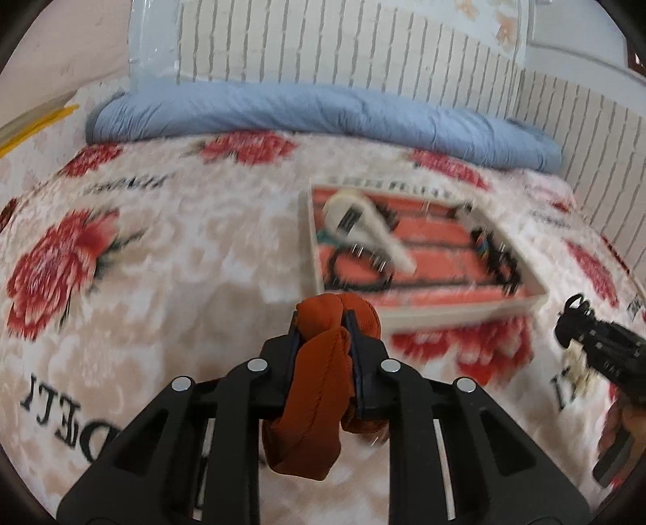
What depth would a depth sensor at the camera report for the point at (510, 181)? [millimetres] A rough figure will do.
731 millimeters
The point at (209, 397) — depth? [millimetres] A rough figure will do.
64 millimeters
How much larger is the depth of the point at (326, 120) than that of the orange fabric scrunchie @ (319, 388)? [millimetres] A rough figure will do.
606 millimeters
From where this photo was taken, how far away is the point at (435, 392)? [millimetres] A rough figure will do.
67 millimeters
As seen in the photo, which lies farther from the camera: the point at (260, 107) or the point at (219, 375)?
The point at (260, 107)
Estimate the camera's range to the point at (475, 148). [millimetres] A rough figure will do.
725 millimeters
